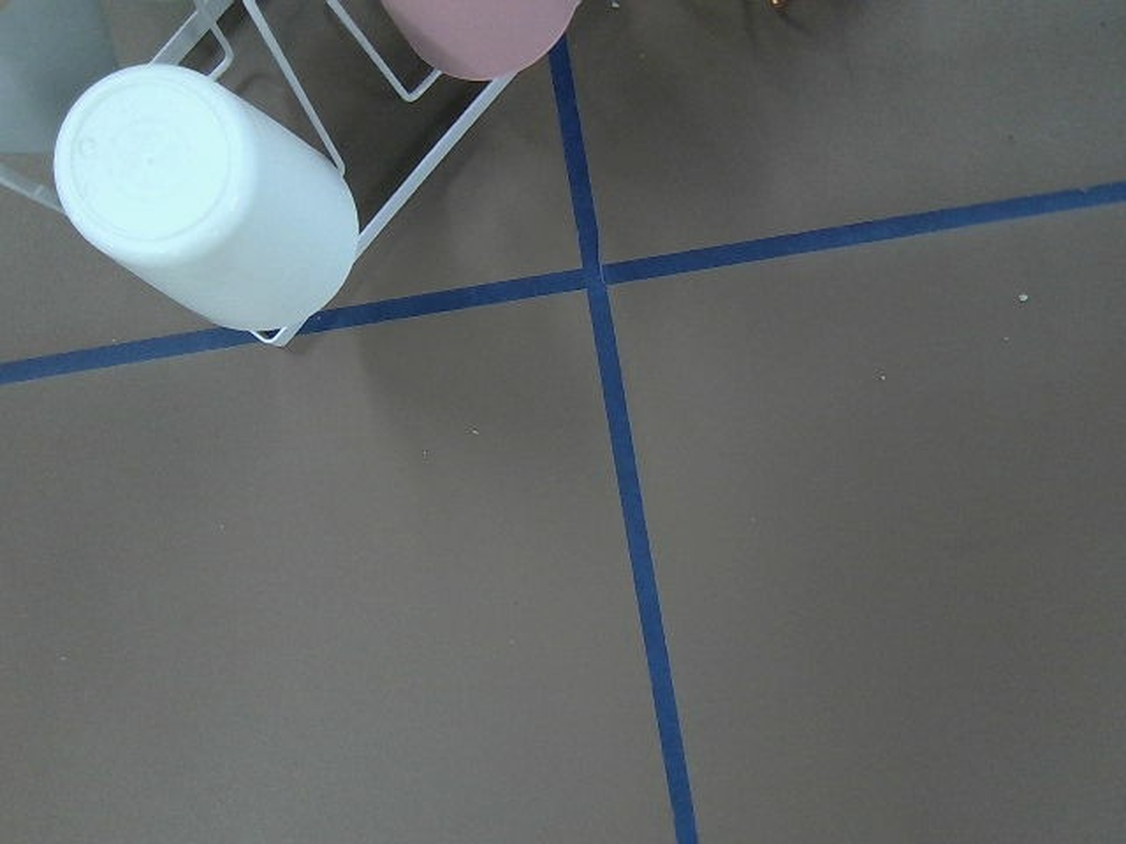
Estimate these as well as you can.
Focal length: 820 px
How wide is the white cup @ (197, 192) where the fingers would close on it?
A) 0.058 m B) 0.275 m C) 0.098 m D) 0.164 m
A

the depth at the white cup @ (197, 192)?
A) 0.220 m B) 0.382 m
A

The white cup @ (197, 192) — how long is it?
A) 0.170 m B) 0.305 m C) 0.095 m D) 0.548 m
C

